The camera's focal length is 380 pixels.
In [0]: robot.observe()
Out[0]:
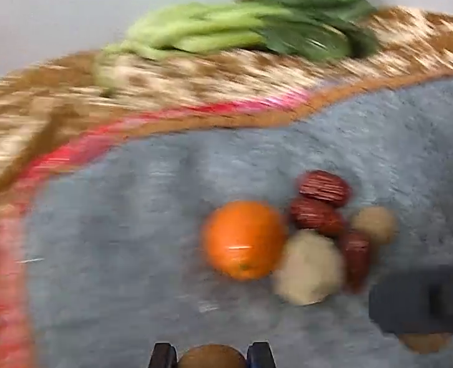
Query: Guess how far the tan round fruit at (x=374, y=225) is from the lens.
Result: 178 mm
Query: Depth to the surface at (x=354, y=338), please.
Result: 158 mm
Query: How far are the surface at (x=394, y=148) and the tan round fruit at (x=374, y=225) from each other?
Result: 64 mm
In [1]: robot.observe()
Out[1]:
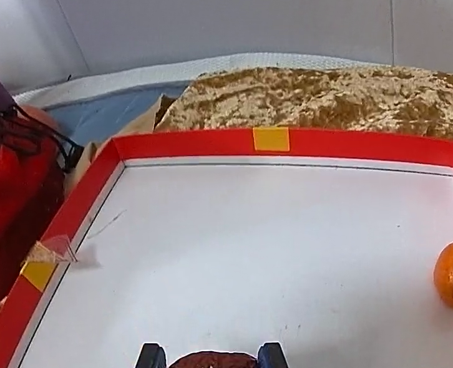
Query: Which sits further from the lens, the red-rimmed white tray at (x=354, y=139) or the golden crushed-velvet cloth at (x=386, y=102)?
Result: the golden crushed-velvet cloth
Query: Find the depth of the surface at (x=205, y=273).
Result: 211 mm
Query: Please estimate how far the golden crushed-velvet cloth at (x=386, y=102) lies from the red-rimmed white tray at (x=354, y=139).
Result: 86 mm
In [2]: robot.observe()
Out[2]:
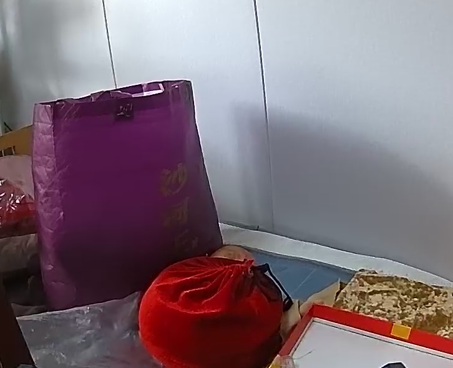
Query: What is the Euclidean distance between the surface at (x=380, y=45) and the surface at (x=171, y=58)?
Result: 403 mm
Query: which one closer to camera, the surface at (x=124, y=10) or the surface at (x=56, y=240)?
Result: the surface at (x=56, y=240)
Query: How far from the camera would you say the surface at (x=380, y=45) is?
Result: 506 mm
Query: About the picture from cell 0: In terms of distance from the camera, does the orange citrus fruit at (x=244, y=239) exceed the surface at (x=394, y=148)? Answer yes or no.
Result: no
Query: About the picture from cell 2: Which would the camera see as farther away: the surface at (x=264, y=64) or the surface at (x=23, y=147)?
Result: the surface at (x=23, y=147)
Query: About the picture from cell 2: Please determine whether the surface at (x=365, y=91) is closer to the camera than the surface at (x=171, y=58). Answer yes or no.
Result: yes
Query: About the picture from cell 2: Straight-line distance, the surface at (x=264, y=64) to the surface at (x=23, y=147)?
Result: 800 mm
